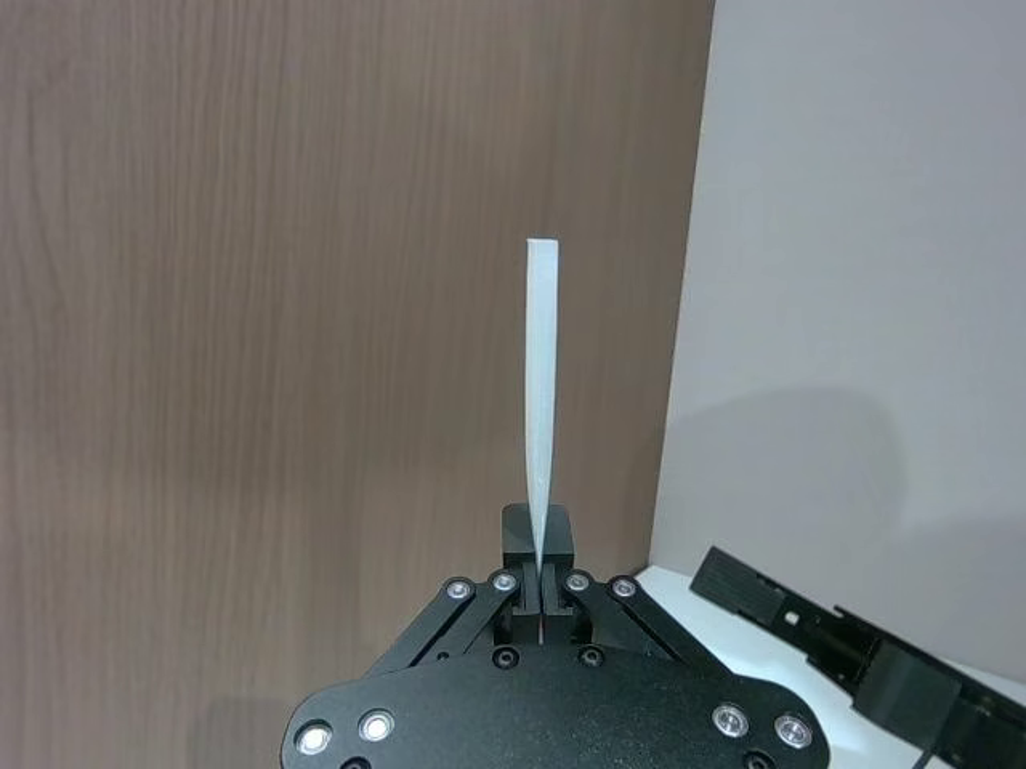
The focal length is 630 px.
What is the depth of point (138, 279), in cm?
26.4
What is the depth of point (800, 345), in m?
0.693
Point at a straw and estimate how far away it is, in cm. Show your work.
Pixel: (542, 402)
Edge pixels: (536, 559), (543, 239)
Size in the image = √((543 - 536)² + (559 - 239)²) = 320 px
Actual size ≈ 8.3 cm
Distance from the camera = focal length × actual size / size in the image = 630 × 8.3 / 320 = 16.3 cm
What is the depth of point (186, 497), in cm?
28.5
